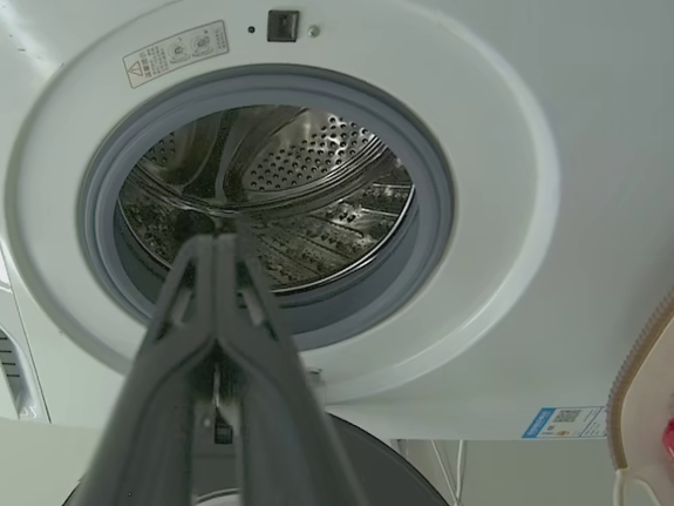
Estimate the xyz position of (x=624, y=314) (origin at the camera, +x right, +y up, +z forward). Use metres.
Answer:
(0.277, -0.058, 0.643)

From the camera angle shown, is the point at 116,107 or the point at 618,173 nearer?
the point at 116,107

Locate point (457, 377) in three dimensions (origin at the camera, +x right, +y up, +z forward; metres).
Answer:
(0.127, -0.134, 0.682)

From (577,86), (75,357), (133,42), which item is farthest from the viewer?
(75,357)

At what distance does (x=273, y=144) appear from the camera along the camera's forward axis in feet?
2.95

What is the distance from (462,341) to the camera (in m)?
0.65

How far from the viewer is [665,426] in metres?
0.61

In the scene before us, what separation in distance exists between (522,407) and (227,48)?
548mm

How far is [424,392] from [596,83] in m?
0.38

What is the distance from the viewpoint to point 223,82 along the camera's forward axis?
1.400 feet

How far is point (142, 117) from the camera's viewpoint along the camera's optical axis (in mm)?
435

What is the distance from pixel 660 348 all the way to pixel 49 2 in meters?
0.58

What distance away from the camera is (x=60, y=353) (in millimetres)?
586

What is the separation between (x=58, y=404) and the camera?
0.64 m

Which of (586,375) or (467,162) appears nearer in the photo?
(467,162)

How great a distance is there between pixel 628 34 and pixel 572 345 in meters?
0.34

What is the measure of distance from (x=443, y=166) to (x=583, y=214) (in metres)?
0.13

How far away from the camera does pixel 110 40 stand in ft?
1.25

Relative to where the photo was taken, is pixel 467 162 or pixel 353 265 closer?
pixel 467 162

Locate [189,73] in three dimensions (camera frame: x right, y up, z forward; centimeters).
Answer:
(-11.1, 13.7, 41.7)

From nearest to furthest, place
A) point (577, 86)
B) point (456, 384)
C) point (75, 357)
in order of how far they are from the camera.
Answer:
1. point (577, 86)
2. point (75, 357)
3. point (456, 384)

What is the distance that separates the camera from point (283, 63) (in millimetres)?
428

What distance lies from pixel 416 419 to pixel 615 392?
216 mm
